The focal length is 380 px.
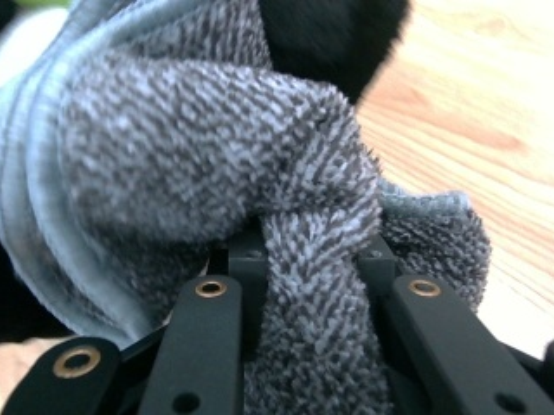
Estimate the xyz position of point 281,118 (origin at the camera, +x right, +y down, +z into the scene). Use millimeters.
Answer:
(1, -18, 75)

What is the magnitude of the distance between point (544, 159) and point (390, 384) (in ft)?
0.473

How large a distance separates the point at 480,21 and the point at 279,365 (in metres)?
0.216

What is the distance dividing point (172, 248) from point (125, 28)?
0.047m

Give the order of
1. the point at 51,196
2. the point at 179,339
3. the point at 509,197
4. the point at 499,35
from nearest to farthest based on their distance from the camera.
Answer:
1. the point at 179,339
2. the point at 51,196
3. the point at 509,197
4. the point at 499,35

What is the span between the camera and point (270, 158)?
0.075 metres

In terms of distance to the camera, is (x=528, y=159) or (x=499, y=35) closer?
(x=528, y=159)

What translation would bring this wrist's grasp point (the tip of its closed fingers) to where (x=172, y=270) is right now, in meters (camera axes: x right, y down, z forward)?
(-0.029, 0.008, -0.026)

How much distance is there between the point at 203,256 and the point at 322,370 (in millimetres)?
36

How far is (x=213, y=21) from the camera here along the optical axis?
0.258ft

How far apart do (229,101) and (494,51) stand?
178 mm

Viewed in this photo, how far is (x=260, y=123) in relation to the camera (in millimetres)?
74

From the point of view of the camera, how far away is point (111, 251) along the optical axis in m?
0.085

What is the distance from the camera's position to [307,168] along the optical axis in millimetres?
77

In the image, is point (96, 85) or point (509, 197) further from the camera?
point (509, 197)

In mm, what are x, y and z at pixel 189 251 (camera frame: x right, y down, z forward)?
(-20, 10, 85)

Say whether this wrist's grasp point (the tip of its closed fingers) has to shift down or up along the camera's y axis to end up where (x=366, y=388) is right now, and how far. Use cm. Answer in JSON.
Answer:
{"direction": "down", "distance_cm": 2.5}

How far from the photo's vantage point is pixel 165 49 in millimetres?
78

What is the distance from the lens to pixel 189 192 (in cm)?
7.7

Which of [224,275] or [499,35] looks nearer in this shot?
[224,275]

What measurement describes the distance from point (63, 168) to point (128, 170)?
0.050 ft

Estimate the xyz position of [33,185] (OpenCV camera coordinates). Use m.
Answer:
(-0.053, -0.005, 0.080)

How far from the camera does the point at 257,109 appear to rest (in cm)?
7.5

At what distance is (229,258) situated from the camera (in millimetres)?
75

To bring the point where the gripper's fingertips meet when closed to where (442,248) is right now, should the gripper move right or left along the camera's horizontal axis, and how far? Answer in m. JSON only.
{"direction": "right", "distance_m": 0.034}

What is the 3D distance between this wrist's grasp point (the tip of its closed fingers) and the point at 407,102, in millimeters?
114

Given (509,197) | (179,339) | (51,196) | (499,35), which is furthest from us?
(499,35)
